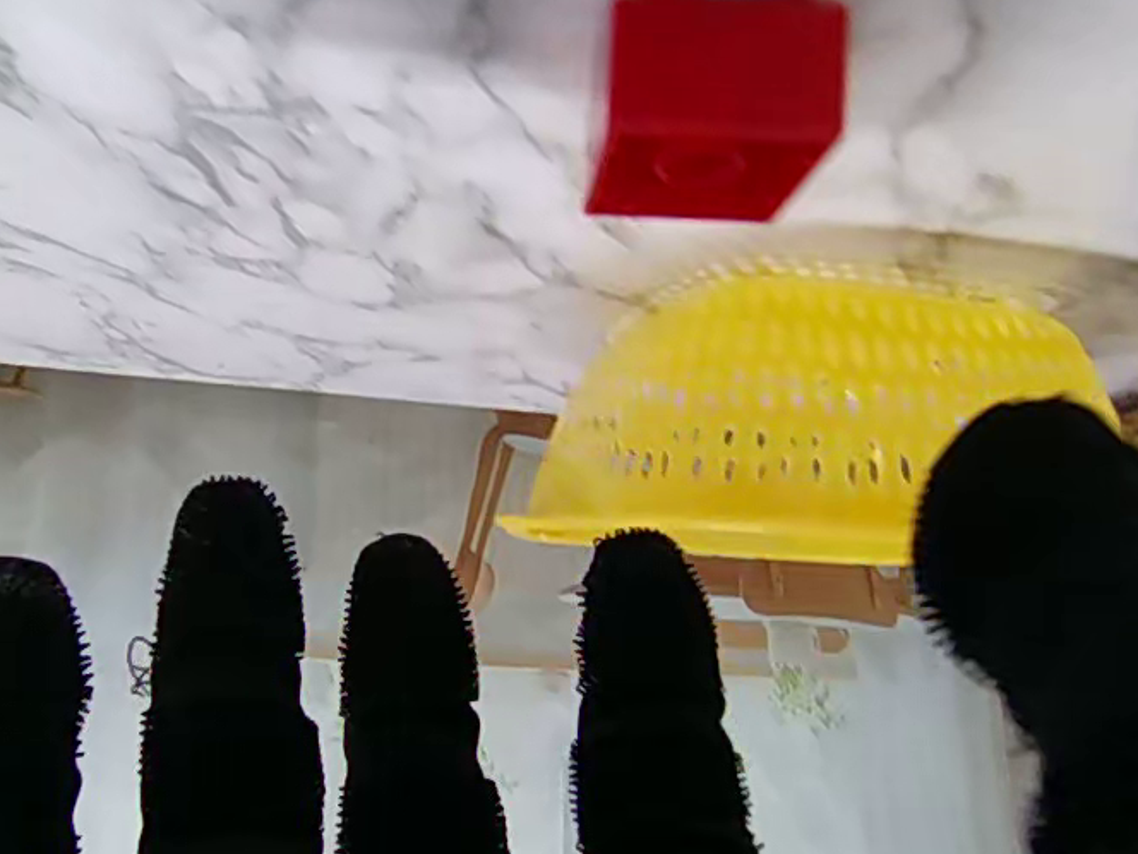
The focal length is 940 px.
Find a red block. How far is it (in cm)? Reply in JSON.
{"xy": [730, 54], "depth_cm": 12.8}
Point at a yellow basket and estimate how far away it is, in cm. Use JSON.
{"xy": [777, 396], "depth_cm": 22.0}
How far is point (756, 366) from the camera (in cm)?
22.5
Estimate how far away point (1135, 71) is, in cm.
14.4
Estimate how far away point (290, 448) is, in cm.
70.9
